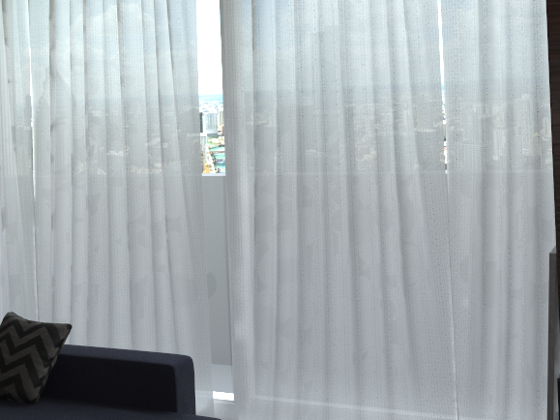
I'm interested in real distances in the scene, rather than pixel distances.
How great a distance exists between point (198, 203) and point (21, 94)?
1322 mm

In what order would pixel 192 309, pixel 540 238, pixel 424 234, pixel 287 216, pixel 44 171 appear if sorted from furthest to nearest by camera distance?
pixel 44 171
pixel 192 309
pixel 287 216
pixel 424 234
pixel 540 238

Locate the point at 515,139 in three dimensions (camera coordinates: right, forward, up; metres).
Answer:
(1.03, 3.75, 0.31)

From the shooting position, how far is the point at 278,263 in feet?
14.0

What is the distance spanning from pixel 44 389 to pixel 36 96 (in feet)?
5.44

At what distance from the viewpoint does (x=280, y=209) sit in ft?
13.9

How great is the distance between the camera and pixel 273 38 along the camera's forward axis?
13.8 ft

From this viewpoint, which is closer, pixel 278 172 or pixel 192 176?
pixel 278 172

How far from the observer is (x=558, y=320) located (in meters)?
2.23

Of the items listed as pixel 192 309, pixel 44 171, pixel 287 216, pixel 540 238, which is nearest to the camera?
pixel 540 238

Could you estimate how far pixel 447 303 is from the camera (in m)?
3.95

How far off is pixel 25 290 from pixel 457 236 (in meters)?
2.57

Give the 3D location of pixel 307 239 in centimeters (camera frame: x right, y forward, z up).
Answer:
(13, 418, -14)

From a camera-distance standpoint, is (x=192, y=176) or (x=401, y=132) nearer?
(x=401, y=132)

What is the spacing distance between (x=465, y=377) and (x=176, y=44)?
86.1 inches

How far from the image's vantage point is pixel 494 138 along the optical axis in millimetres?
3781

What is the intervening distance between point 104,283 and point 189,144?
37.3 inches

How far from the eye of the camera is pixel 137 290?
468 cm

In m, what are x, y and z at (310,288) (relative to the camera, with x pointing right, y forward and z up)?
(0.15, 4.22, -0.38)

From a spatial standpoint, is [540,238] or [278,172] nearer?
[540,238]

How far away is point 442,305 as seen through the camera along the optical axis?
3.96m

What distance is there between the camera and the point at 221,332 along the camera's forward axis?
15.2 ft

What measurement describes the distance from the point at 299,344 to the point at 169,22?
1.77 meters
